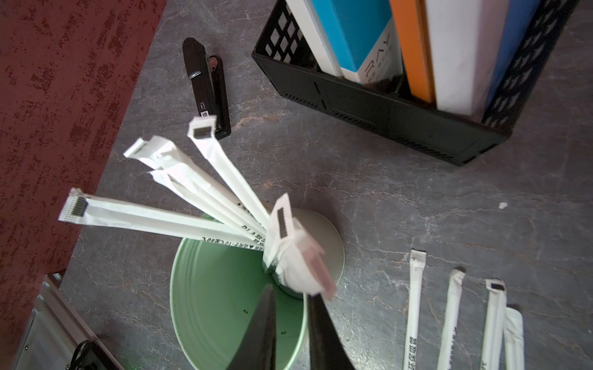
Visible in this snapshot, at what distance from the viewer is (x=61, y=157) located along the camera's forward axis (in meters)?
0.434

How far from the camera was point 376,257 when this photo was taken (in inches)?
9.61

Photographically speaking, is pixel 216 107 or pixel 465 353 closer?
pixel 465 353

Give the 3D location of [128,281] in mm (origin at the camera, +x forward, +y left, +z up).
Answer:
(378, 299, -170)

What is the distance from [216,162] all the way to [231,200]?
1.22 inches

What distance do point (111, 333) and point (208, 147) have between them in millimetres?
486

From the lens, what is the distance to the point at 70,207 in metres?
0.108

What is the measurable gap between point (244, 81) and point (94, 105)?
369mm

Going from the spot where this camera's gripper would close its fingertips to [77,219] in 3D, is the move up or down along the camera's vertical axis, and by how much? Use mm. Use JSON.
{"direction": "up", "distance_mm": 32}

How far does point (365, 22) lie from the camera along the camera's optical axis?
0.516 ft

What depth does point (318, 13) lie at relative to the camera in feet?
0.485

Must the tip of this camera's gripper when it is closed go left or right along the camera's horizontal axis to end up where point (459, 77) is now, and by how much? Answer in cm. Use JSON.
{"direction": "right", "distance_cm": 10.7}

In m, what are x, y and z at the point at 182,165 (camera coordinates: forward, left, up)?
(0.098, 0.052, 0.007)

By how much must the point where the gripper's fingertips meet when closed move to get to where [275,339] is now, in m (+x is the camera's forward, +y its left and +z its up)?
(-0.028, 0.006, 0.003)

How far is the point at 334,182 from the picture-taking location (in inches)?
10.80

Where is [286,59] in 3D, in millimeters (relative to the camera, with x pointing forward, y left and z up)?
(294, 9, 160)

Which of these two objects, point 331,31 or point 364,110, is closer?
point 331,31

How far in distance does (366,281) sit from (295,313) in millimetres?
92

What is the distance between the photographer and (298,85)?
253mm

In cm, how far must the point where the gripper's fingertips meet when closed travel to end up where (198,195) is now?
7.0

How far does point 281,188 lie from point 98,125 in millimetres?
477

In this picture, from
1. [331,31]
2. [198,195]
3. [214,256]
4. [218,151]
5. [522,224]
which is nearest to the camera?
[218,151]

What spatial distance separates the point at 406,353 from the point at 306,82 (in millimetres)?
292

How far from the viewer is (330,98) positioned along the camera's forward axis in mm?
240

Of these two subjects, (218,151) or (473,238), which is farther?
(473,238)

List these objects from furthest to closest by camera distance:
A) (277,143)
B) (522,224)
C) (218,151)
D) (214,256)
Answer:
(277,143), (522,224), (214,256), (218,151)

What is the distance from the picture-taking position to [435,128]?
0.185 meters
